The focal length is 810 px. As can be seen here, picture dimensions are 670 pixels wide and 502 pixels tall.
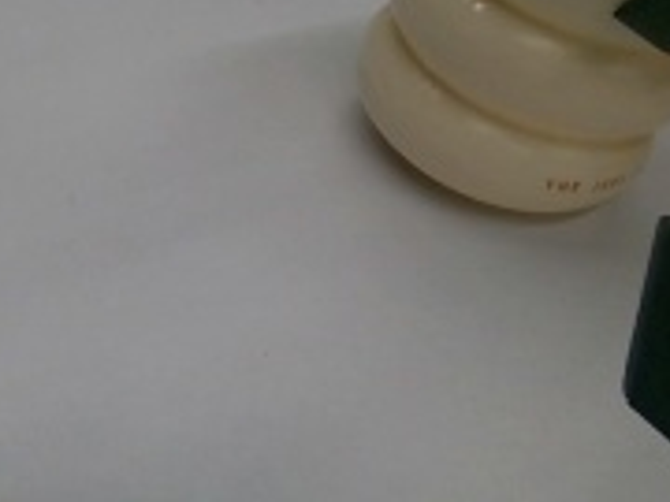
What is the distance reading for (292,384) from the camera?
21.3cm

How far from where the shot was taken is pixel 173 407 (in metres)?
0.20

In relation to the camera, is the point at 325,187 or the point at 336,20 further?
the point at 336,20

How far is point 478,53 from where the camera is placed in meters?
0.24

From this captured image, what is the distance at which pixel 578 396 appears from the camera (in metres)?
0.24

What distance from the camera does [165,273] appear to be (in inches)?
8.98

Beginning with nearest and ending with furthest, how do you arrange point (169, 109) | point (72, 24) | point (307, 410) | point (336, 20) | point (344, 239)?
point (307, 410), point (344, 239), point (169, 109), point (72, 24), point (336, 20)

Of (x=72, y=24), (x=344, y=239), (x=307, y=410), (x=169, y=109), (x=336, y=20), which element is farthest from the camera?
(x=336, y=20)

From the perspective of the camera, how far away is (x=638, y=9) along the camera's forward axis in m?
0.21

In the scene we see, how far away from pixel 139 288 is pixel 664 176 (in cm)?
20.9

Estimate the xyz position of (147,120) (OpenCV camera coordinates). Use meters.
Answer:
(-0.066, -0.046, 0.276)

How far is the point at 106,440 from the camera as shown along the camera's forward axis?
0.19 meters

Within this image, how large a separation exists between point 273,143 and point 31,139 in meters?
0.08

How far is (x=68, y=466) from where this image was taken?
0.18 meters

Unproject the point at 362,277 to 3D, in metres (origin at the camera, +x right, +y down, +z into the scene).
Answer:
(0.007, 0.008, 0.248)

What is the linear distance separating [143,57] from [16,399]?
160 mm

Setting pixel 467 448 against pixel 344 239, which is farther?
pixel 344 239

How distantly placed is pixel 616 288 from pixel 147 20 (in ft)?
0.66

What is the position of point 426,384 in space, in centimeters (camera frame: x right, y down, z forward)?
(2.3, 3.6, 22.5)

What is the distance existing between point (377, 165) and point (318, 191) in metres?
0.03

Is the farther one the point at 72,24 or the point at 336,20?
the point at 336,20

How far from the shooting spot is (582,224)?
29.3 centimetres
